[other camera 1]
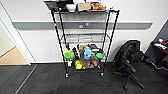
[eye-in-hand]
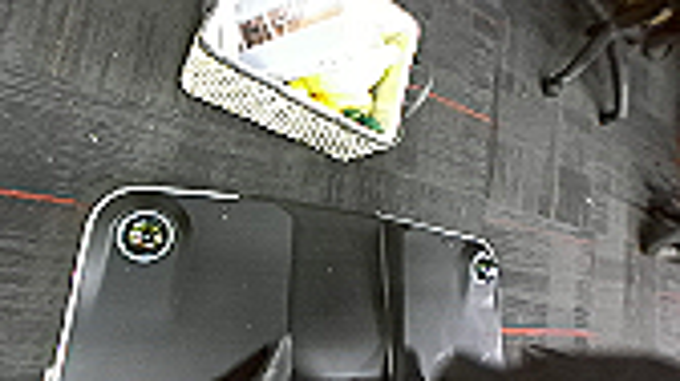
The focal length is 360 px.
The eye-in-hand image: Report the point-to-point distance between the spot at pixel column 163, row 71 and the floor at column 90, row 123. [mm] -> around 155 mm
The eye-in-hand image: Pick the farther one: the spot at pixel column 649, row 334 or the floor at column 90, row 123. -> the spot at pixel column 649, row 334
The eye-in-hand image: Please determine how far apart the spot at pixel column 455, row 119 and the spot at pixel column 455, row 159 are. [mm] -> around 118 mm
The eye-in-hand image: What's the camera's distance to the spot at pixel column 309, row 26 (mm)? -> around 574 mm
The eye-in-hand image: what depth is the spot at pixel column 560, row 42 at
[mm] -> around 1347 mm
